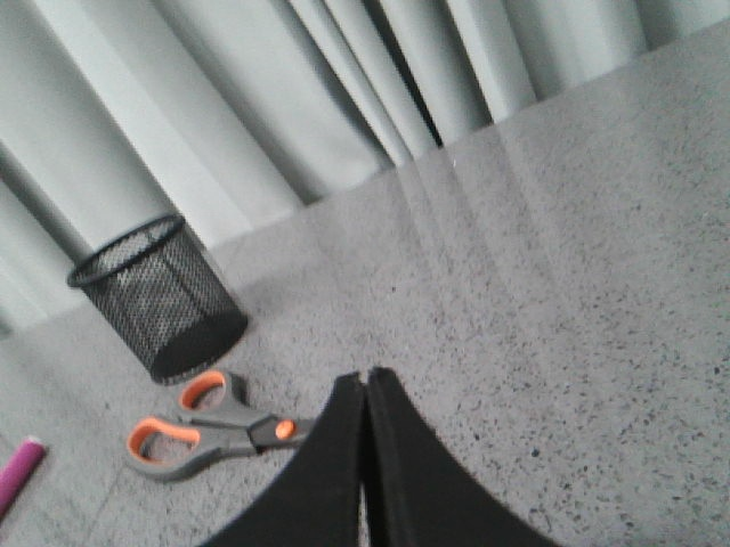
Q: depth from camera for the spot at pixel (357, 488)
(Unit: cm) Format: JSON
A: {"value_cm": 7.3}
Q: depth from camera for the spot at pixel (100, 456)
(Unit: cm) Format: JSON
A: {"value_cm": 36.5}
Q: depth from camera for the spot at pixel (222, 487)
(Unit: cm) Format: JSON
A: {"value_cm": 28.3}
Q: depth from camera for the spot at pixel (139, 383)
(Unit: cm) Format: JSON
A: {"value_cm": 43.1}
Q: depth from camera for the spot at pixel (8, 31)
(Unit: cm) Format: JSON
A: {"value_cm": 57.3}
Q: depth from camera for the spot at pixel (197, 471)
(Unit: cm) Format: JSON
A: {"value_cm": 30.2}
